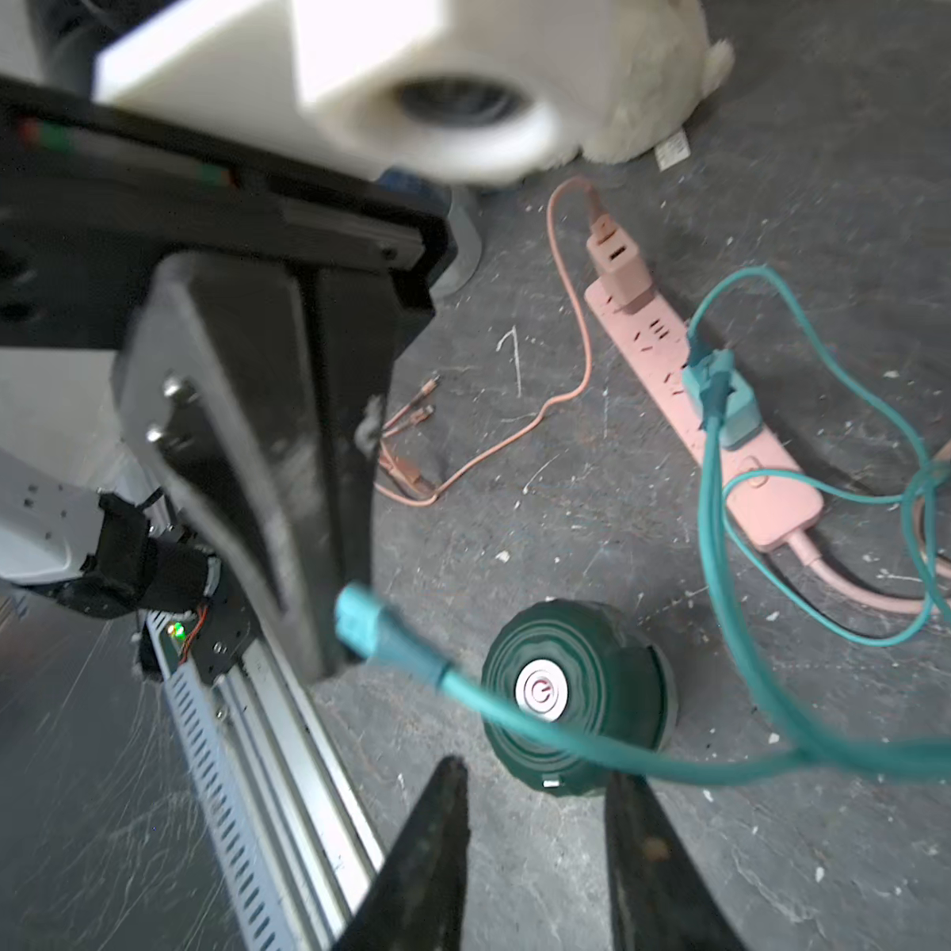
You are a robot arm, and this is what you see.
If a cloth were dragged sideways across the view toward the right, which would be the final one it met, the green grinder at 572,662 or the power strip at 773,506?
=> The power strip.
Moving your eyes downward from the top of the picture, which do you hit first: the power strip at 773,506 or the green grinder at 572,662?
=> The power strip.
